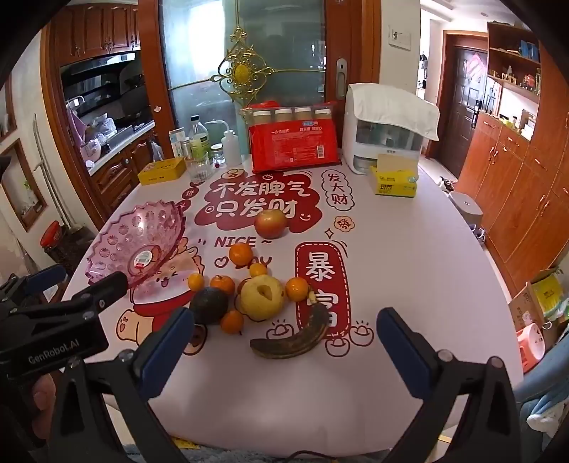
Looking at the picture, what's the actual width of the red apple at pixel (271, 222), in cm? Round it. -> Roughly 7 centimeters
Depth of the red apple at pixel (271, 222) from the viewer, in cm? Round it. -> Roughly 43 centimeters
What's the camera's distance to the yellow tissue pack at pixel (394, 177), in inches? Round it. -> Roughly 22 inches
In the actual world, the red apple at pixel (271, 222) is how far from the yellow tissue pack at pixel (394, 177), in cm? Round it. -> Roughly 39 centimeters
